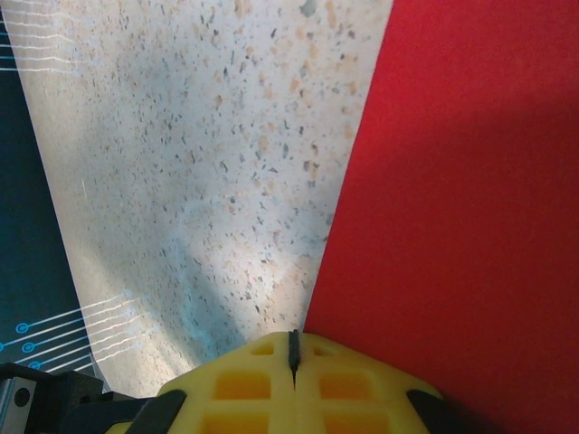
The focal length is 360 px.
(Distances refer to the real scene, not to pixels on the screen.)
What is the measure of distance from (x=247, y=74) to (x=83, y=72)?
190 millimetres

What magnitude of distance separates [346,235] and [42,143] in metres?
0.59

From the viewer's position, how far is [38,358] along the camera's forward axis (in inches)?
23.97

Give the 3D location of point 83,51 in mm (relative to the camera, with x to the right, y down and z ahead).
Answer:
(-126, -103, 213)

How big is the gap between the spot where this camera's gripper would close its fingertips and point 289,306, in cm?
1.2

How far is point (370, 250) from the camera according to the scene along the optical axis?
0.228 feet

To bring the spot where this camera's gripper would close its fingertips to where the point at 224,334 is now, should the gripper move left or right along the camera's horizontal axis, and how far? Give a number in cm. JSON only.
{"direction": "left", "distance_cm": 2.7}

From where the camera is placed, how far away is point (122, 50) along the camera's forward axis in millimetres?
159

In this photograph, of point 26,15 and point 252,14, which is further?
point 26,15

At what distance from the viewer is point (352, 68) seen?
0.07 metres

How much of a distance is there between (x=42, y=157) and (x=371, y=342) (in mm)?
634

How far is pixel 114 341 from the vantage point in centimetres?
38.2

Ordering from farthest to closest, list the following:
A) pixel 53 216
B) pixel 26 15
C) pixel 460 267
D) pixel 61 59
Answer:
pixel 53 216
pixel 26 15
pixel 61 59
pixel 460 267

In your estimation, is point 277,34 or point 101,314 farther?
point 101,314

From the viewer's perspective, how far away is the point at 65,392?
0.13 meters

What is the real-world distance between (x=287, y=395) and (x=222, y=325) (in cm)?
8.3

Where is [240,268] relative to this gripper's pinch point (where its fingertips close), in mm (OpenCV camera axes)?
(-18, -19, 24)

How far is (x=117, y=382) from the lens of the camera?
44.8cm

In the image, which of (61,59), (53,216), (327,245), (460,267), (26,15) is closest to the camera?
(460,267)

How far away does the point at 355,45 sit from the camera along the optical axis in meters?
0.06

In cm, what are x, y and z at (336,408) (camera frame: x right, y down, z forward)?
(0.8, 3.1, 5.8)

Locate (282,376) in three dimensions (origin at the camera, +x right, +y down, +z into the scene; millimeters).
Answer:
(-2, 30, 68)

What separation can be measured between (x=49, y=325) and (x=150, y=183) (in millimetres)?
602

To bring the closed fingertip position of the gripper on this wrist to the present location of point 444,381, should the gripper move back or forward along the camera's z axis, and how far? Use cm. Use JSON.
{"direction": "back", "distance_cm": 3.0}

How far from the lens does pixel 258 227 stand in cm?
10.2

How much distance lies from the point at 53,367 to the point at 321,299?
2.389ft

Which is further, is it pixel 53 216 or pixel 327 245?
pixel 53 216
